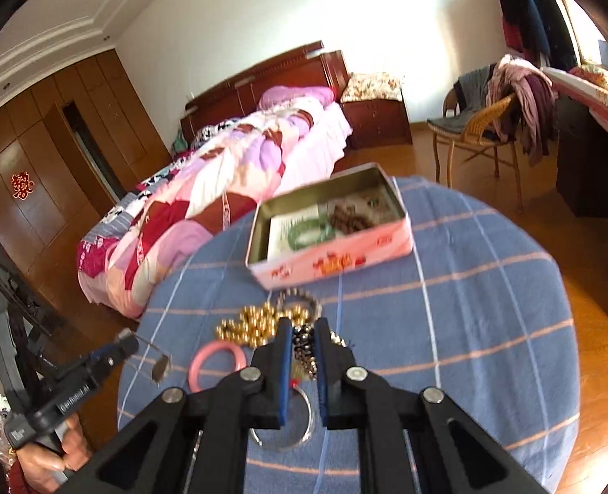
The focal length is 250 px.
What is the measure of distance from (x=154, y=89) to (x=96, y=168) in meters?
1.32

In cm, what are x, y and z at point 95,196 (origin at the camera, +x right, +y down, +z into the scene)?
(-238.5, -62.1, 212.5)

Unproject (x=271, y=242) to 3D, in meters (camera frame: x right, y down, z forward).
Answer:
(-0.049, -0.007, 0.377)

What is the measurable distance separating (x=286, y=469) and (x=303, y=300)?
7.23 inches

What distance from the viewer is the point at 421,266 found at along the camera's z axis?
0.843ft

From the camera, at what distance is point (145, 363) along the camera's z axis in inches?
10.94

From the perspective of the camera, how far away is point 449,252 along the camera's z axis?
9.94 inches

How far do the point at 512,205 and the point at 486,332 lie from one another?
4.307ft

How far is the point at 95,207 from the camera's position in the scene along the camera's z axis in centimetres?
219.1

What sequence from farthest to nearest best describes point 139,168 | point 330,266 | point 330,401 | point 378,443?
point 139,168 > point 330,266 > point 330,401 > point 378,443

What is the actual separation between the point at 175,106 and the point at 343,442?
3.62 m

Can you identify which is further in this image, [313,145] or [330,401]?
[313,145]

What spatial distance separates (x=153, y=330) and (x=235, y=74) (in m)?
2.70

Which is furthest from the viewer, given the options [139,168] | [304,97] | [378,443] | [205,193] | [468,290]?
[139,168]

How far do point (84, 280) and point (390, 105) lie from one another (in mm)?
2674

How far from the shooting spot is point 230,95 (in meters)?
2.24

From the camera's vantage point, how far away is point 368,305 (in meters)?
0.25

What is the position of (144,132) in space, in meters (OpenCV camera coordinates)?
(-2.224, -1.652, 2.793)

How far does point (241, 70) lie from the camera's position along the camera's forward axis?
2.15m

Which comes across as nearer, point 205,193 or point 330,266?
point 330,266

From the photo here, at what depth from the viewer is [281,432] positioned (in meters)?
0.18

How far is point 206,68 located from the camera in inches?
86.40

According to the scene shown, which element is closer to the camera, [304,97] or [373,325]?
[373,325]
